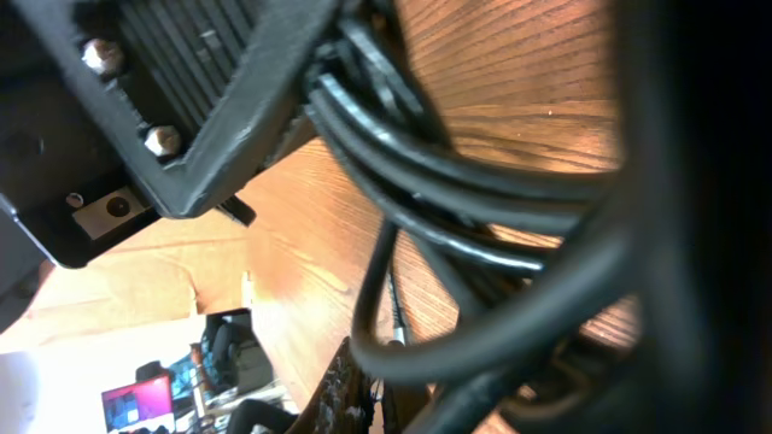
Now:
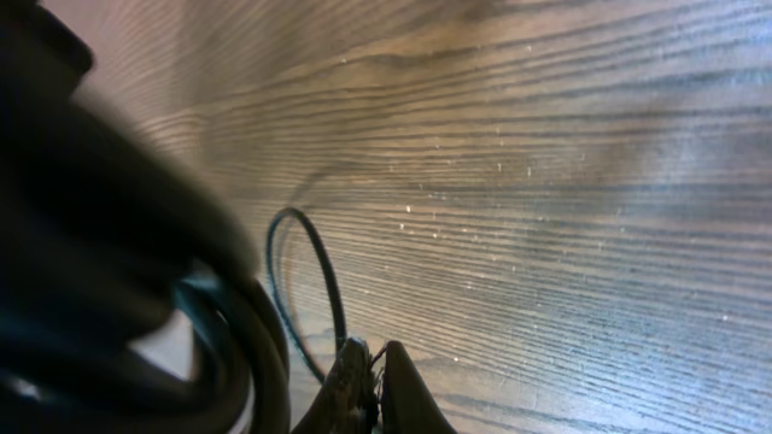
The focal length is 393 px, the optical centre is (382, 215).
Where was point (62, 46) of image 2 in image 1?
moved
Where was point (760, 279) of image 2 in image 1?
out of view
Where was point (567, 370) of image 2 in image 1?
out of view
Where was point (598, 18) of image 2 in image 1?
out of view
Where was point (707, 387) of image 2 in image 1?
out of view
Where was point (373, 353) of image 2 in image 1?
on the gripper
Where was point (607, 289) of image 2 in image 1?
out of view
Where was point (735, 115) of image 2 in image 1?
out of view
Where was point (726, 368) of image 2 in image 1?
out of view
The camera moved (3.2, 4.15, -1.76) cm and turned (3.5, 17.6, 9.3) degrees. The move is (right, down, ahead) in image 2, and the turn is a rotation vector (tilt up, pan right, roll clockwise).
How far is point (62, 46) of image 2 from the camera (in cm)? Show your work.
Same point in image 1: it moved, so can't triangulate
Depth: about 12.2 cm
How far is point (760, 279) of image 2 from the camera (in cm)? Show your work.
Same point in image 1: out of view, so can't triangulate
Depth: about 11.9 cm
